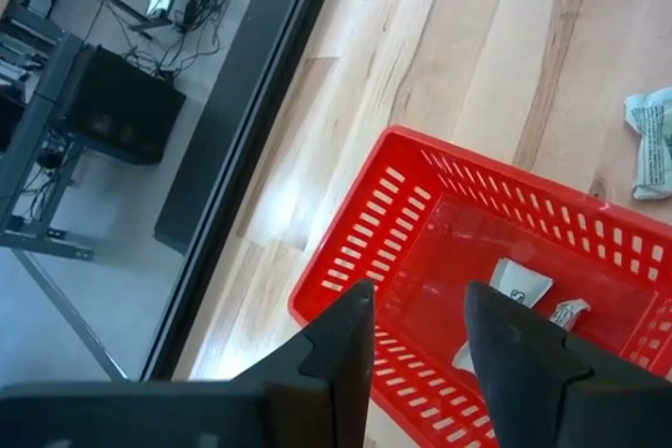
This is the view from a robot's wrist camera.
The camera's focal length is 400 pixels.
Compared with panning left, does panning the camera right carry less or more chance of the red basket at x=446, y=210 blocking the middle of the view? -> More
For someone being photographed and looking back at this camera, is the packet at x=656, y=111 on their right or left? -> Left
